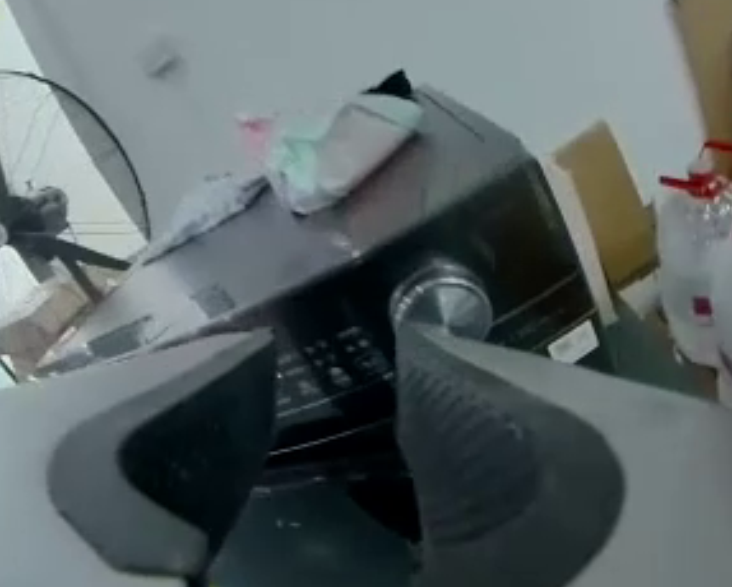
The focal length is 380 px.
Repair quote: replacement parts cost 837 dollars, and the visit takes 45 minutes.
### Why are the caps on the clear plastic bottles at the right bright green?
The caps on those bottles are red, not green.

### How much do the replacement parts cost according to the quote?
837 dollars

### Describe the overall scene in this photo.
A two-fingered gripper points at the control panel of a dark appliance, which has a round silver knob and some buttons. A crumpled plastic packet lies on top of the appliance against a pale wall. A round fan-like object stands at the left, with cardboard and clear plastic bottles at the right.

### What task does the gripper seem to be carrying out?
Turning or reaching for an appliance's knob

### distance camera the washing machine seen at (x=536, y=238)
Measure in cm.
26.5

